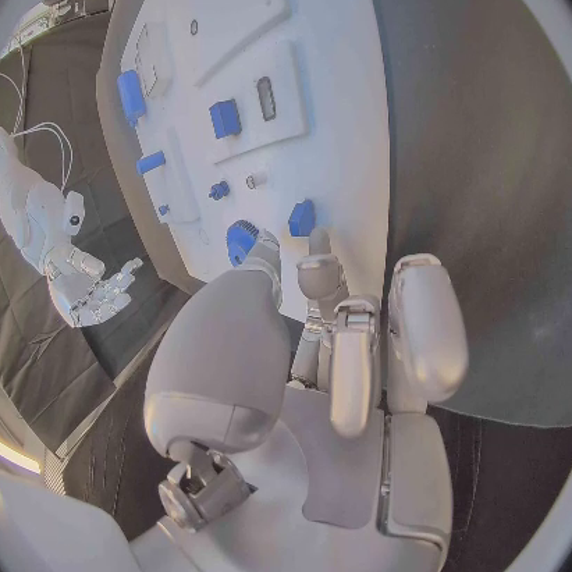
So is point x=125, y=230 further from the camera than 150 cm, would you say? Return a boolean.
false
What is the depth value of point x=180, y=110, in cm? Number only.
16.1
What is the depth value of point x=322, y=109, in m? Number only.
0.099
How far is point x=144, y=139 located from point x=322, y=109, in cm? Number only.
32.4
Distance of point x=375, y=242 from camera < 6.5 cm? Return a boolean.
false
